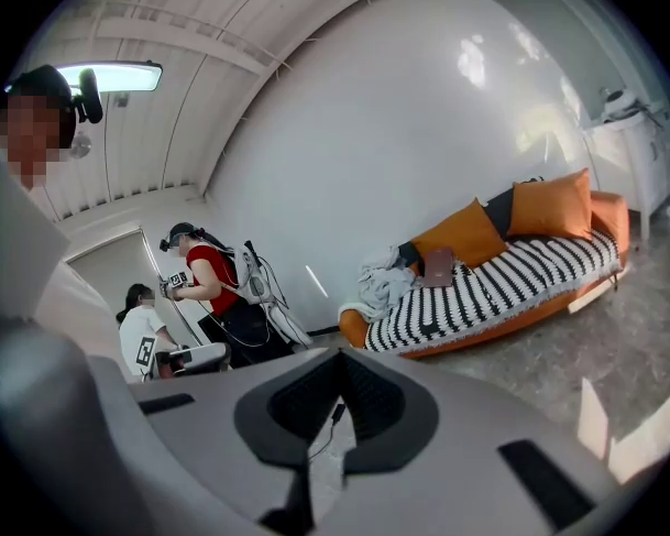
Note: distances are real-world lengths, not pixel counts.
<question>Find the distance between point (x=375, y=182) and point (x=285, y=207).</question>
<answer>roughly 0.880 m</answer>
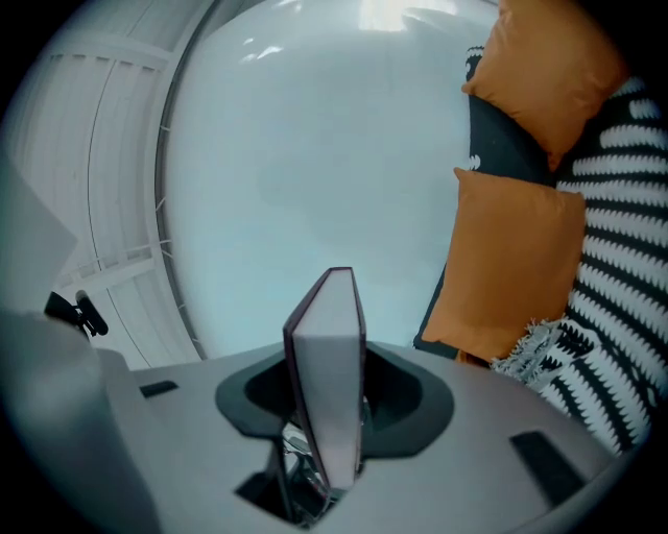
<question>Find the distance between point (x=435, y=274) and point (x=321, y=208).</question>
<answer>roughly 0.454 m</answer>
